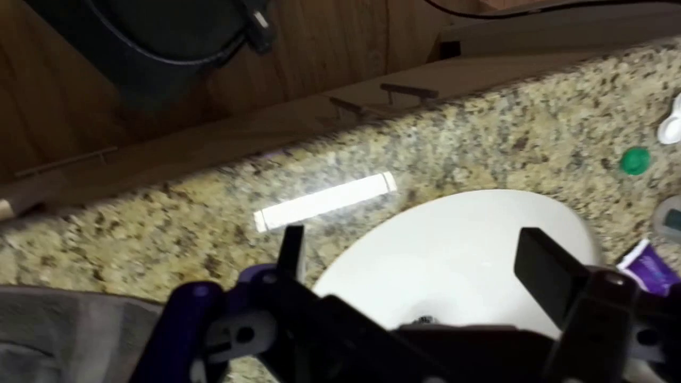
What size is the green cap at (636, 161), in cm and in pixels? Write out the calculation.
Physical span ≈ 3.6 cm
Edge pixels: (621, 161), (649, 161)
Span in pixels = 649 - 621 = 28 px
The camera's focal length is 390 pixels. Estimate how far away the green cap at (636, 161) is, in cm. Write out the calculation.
Distance = focal length · physical span / span in pixels = 390 · 3.6 / 28 = 50.1 cm
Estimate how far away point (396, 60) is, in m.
1.23
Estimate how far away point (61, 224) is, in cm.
36.1
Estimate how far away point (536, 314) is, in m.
0.55
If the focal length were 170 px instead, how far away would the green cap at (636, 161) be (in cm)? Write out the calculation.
Distance = focal length · physical span / span in pixels = 170 · 3.6 / 28 = 21.9 cm
